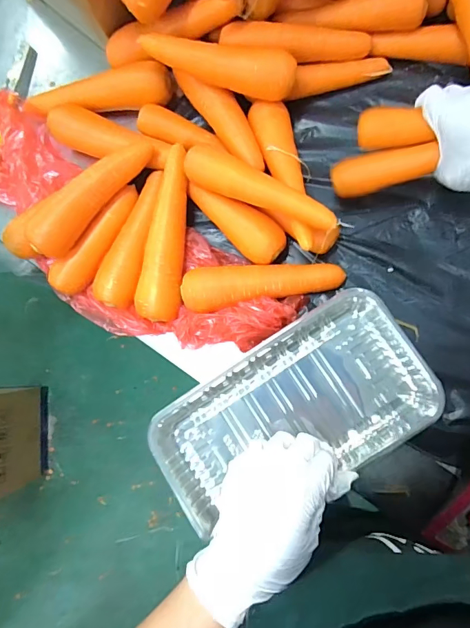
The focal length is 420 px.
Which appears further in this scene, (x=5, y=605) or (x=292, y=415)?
(x=5, y=605)

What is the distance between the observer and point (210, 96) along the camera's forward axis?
1.523 feet

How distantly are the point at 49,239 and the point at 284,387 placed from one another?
11.84 inches

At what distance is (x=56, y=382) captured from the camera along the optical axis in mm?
1352

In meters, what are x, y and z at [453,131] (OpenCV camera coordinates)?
(0.195, -0.162, 0.372)

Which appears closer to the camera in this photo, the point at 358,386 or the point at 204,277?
the point at 358,386

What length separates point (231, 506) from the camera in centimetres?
32.7

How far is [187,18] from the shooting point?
46.5 cm

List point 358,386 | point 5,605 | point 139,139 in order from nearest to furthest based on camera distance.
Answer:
1. point 358,386
2. point 139,139
3. point 5,605

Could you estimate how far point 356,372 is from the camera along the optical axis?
38.3 cm

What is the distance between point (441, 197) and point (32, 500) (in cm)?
140.6

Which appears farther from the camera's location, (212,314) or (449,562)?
(212,314)

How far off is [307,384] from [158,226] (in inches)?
9.43

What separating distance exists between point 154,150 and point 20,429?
126.5cm

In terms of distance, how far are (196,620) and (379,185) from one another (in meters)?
0.415

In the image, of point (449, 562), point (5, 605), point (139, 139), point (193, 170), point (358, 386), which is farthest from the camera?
point (5, 605)

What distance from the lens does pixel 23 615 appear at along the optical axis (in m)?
1.338

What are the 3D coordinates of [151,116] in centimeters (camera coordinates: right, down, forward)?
(-9.8, -23.3, 49.5)

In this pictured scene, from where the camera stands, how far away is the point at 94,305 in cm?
49.1

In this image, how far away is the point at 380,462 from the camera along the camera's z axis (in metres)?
0.449

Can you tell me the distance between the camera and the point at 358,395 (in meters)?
0.381

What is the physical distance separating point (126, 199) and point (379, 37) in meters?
0.341

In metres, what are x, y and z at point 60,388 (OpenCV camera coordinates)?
(-0.564, 0.242, 1.353)
